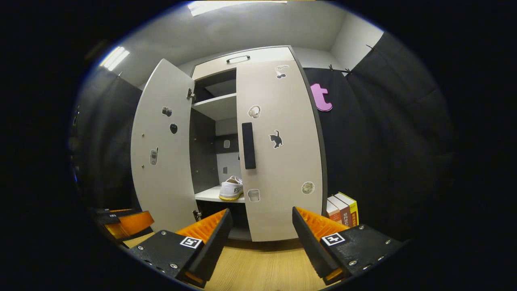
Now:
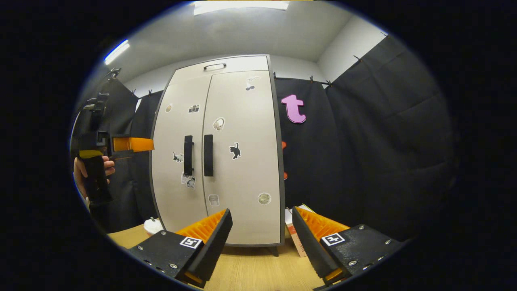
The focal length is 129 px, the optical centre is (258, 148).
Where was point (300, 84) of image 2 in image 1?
[320, 73]
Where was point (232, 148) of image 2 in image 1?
[272, 137]
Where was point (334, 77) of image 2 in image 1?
[352, 65]
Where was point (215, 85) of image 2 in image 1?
[243, 75]
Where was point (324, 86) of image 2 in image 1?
[344, 74]
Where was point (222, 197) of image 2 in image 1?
[265, 189]
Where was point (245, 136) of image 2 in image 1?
[284, 124]
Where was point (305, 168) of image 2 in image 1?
[336, 157]
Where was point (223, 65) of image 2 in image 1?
[247, 57]
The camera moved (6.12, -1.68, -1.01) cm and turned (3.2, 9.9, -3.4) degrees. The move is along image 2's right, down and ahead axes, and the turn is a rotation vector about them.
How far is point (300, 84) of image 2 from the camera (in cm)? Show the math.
Same point in image 1: (320, 73)
Lens distortion: too large to triangulate
Depth by eye: about 102.9 cm
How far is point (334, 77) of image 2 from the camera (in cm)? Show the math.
Same point in image 1: (352, 65)
Lens distortion: too large to triangulate
Depth by eye: about 137.8 cm
